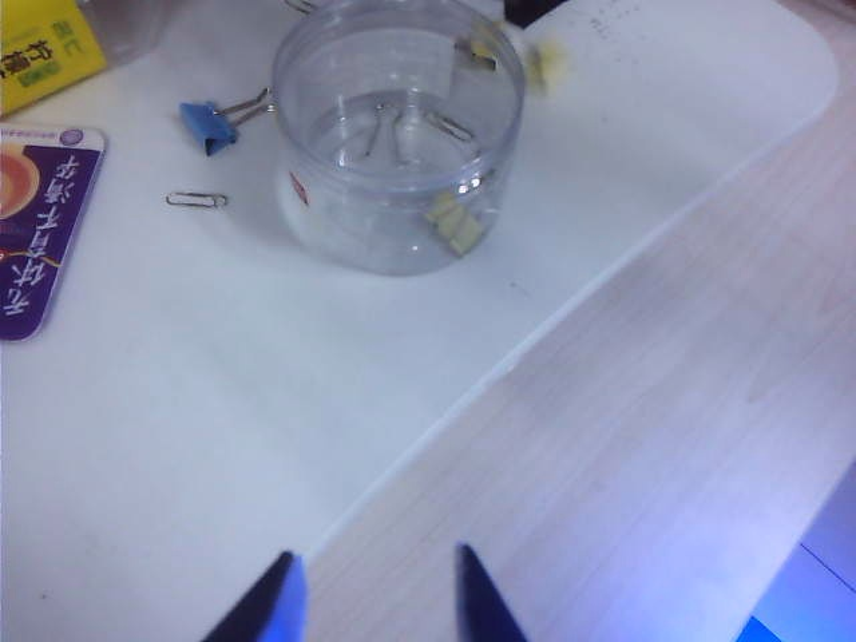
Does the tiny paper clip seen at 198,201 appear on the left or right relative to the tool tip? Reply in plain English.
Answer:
With respect to the fingers, the tiny paper clip seen at 198,201 is located on the left.
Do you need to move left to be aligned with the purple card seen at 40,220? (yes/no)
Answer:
yes
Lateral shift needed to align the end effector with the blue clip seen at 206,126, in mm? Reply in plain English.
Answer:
The TCP must translate sideways to align with the blue clip seen at 206,126, by 104 mm left.
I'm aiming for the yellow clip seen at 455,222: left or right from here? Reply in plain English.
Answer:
The yellow clip seen at 455,222 lies to the gripper's right.
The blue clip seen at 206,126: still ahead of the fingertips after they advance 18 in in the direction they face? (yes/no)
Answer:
no
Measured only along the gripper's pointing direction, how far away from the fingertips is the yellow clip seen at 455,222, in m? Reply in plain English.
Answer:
To be level with the yellow clip seen at 455,222, the gripper must still advance 0.211 m.
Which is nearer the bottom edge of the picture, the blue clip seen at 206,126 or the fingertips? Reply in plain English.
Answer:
The fingertips are nearer the bottom of the picture than the blue clip seen at 206,126.
